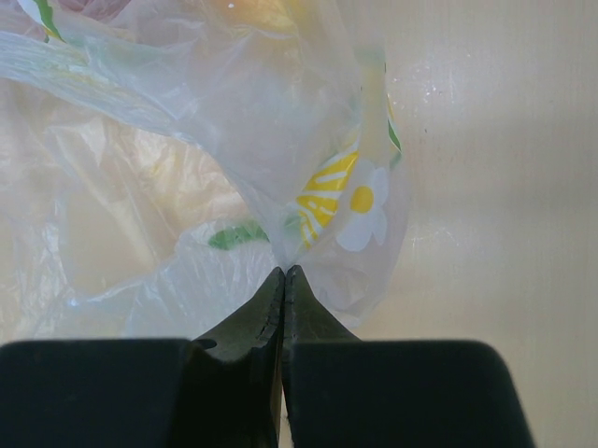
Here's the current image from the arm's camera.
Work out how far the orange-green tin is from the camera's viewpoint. I'd need a view that shows the orange-green tin, and this one doesn't.
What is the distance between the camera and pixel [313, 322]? 3.6 in
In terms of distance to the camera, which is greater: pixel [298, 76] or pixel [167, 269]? Pixel [167, 269]
